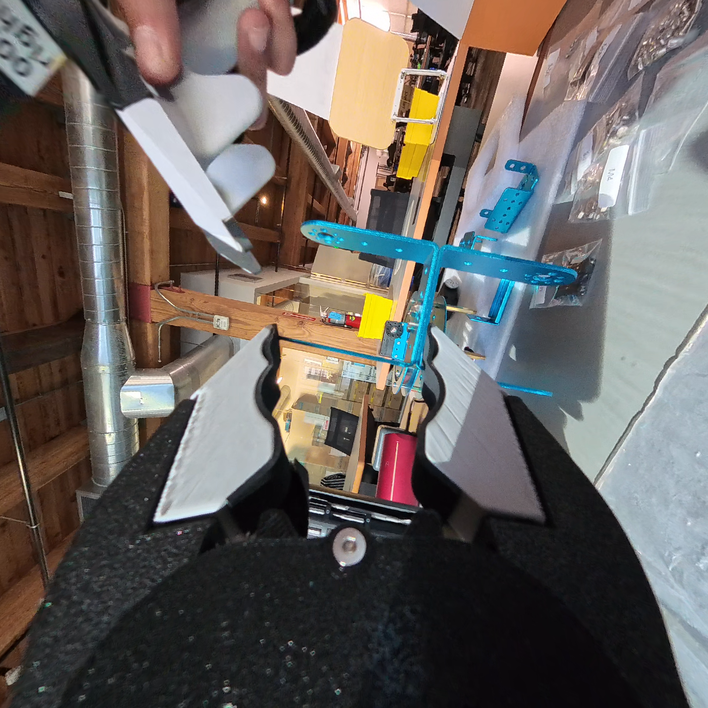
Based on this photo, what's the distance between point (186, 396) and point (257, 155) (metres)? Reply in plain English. Going straight from point (186, 396) to point (257, 155) covers 3.166 metres.
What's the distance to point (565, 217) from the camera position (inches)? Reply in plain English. Measured from the camera, point (565, 217) is 8.6 inches away.
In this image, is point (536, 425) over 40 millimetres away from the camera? yes
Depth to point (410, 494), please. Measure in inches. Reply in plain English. From the lens, point (410, 494) is about 16.0 inches away.
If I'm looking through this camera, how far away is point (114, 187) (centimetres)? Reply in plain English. Point (114, 187) has a depth from the camera of 210.0 centimetres.
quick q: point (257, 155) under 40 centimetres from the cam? yes
